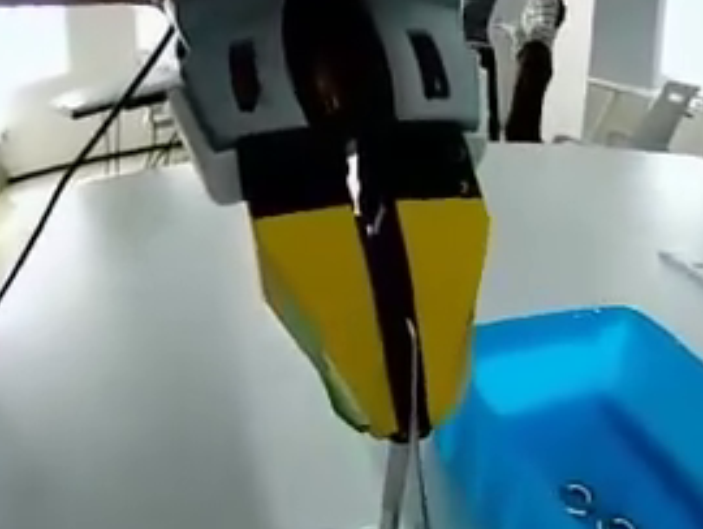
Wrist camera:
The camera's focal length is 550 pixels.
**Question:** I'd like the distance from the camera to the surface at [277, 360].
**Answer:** 30.2 centimetres

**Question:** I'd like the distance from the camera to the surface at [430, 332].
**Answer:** 10.6 centimetres

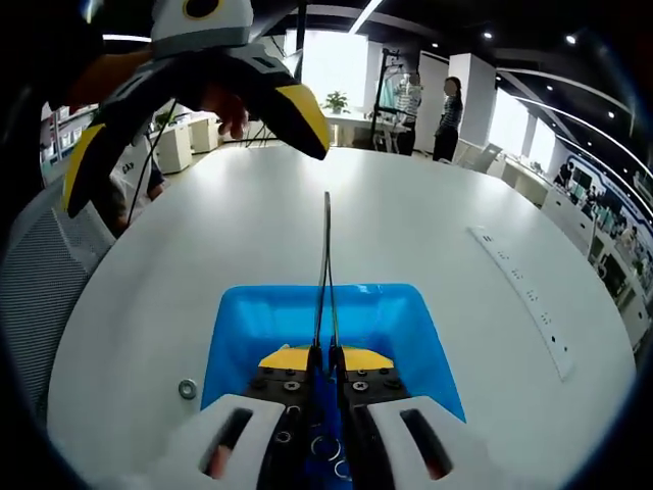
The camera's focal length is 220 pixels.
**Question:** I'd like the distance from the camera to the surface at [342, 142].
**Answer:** 286.5 centimetres

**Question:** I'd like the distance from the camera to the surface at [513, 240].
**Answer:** 29.7 centimetres

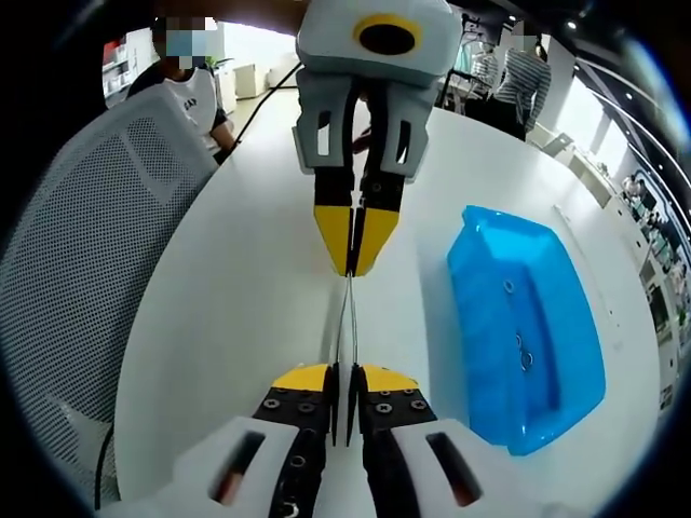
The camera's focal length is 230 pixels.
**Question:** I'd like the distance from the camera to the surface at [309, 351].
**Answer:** 13.2 centimetres

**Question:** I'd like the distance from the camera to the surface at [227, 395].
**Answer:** 10.7 centimetres

